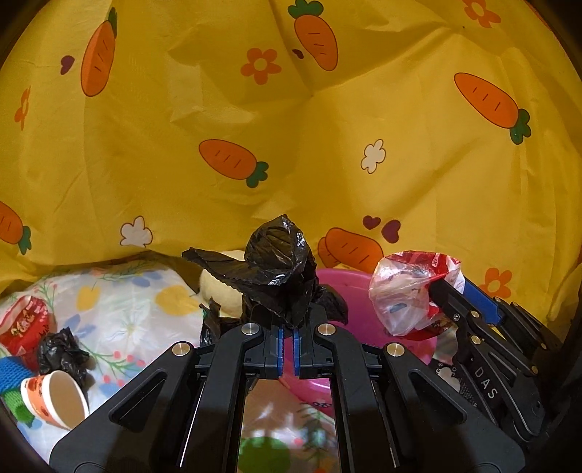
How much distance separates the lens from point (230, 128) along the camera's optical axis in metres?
0.419

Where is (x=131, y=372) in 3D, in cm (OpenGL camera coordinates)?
(-19.6, -17.7, -18.3)

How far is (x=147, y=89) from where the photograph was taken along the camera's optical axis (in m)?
0.287

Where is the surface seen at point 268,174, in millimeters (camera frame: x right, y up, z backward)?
(-45, 137, -514)

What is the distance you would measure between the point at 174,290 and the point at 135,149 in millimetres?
254

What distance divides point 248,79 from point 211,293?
433mm

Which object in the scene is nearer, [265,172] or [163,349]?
[163,349]

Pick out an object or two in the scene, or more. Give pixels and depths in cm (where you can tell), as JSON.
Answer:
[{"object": "red snack packet", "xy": [26, 322]}, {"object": "floral sheet", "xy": [120, 302], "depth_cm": 27.5}, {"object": "pink basin", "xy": [349, 284], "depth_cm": 36.3}, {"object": "crumpled black plastic bag", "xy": [280, 262], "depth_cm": 9.5}, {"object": "small black bag", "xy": [62, 355]}, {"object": "paper cup", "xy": [58, 398]}]

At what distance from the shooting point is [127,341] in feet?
0.729

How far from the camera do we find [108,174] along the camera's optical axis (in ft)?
0.810

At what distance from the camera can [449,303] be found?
119 mm

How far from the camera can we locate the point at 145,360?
0.683ft

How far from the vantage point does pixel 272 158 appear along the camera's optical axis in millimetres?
497

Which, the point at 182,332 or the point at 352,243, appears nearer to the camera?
the point at 182,332

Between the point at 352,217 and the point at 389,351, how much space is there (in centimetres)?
38.8

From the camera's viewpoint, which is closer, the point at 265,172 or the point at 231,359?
the point at 231,359

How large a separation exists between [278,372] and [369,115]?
0.459 metres

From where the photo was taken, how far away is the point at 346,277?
0.364m
